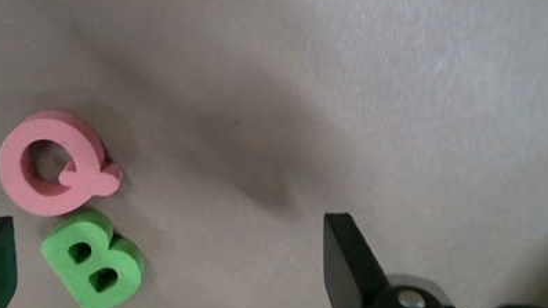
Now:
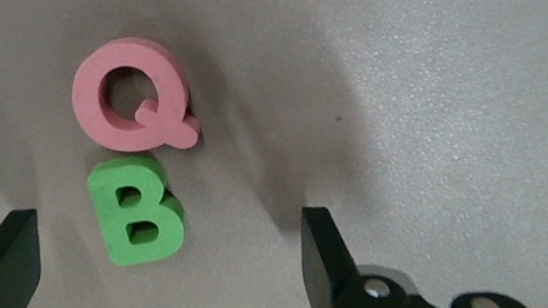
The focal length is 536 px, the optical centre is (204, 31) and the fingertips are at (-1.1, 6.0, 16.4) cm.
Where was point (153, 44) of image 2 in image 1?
[55, 114]
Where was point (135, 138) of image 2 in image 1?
[67, 199]
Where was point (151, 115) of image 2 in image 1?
[72, 175]
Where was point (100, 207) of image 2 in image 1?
[60, 270]
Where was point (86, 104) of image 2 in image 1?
[15, 184]
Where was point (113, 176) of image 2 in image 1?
[61, 238]
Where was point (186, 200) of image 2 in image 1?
[136, 237]
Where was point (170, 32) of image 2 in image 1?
[70, 99]
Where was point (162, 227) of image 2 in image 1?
[118, 269]
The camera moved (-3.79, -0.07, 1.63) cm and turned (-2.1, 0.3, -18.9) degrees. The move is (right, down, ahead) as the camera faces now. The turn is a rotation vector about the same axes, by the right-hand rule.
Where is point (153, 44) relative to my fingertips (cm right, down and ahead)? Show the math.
Same point in image 1: (55, 114)
Lens distortion: small
Without the rotation = (55, 114) rotated by (2.1, -0.3, 18.9) degrees = (37, 41)
Shift in x = 37 - 153 = -116 px
Pixels from centre = 37 - 204 = -167 px
Depth = (focal length * move right - pixels from centre * move ahead) / shift = (536 * (-3.79) - (-167) * 1.63) / (-116) = (-2031.44 - (-272.21)) / (-116) = -1759.23 / (-116) = 15.2 cm
Right of the camera = (x - centre x) * depth / focal length = (153 - 204) * 15.2 / 536 = -1.4 cm
Down from the camera = (y - centre y) * depth / focal length = (44 - 31) * 15.2 / 536 = 0.4 cm
From the fingertips = (right, down, depth) - fingertips = (-1.4, 0.4, 15.2) - (-1.1, 6.0, 16.4) = (-0.3, -5.6, -1.2) cm
Between the fingers? no
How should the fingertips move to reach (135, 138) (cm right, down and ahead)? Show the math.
Same point in image 1: (67, 199)
Lens distortion: small
Without the rotation = (67, 199) rotated by (2.1, -0.3, 18.9) degrees = (22, 125)
Shift in x = 22 - 135 = -113 px
Pixels from centre = 22 - 204 = -182 px
Depth = (focal length * move right - pixels from centre * move ahead) / shift = (536 * (-3.79) - (-182) * 1.63) / (-113) = (-2031.44 - (-296.66)) / (-113) = -1734.78 / (-113) = 15.4 cm
Right of the camera = (x - centre x) * depth / focal length = (135 - 204) * 15.4 / 536 = -2.0 cm
Down from the camera = (y - centre y) * depth / focal length = (138 - 31) * 15.4 / 536 = 3.1 cm
From the fingertips = (right, down, depth) - fingertips = (-2.0, 3.1, 15.4) - (-1.1, 6.0, 16.4) = (-0.9, -2.9, -1.0) cm
Between the fingers? no
